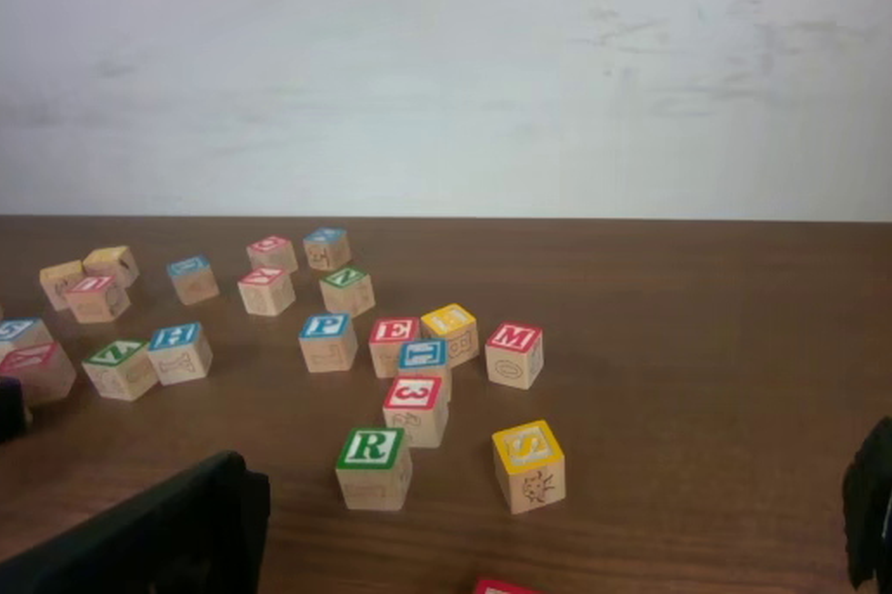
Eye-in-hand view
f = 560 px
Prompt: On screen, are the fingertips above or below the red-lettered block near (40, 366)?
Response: Below.

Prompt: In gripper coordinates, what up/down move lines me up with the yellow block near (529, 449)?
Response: Down: 130 millimeters.

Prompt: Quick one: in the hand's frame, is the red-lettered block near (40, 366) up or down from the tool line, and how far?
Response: Down: 140 millimeters.

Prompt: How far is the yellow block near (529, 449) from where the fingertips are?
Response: 204 millimeters.

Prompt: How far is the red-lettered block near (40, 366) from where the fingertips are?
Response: 439 millimeters.

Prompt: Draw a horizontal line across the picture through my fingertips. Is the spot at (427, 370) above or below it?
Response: Above.

